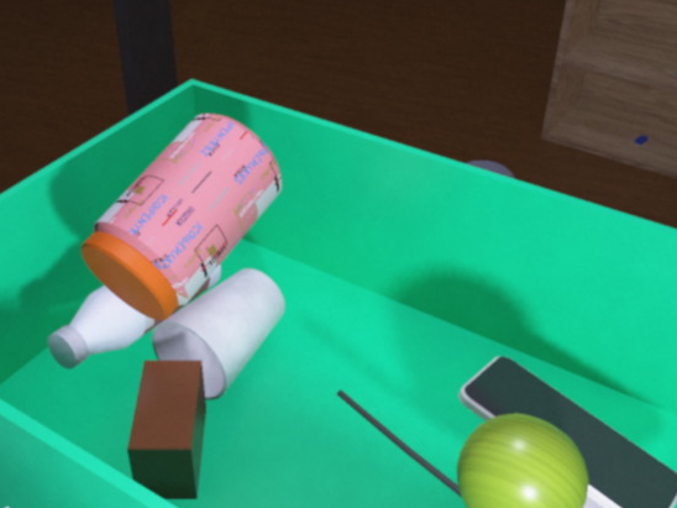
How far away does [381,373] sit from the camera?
2.506ft

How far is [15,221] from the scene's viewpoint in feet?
2.261

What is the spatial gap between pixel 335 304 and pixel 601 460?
309 millimetres

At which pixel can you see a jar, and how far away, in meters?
(183, 215), 0.605 meters

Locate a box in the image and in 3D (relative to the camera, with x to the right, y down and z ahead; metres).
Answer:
(168, 428), at (-0.125, 0.128, 0.632)

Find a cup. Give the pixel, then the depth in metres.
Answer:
[221, 328], 0.700 metres

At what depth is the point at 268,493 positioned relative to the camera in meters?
0.660

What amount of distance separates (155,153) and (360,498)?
1.228 feet

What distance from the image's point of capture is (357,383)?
0.753 meters

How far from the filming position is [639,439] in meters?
0.715

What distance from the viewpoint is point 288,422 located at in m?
0.717

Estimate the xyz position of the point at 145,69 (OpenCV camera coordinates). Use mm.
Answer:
(-482, -459, 2123)

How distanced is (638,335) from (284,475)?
0.303 metres

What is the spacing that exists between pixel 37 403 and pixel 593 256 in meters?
0.473

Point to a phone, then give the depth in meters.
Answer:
(603,450), 0.609 meters

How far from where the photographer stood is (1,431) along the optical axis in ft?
1.667

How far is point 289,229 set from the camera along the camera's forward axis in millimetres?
867

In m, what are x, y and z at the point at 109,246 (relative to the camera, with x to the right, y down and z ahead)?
(-0.159, -0.005, 0.590)
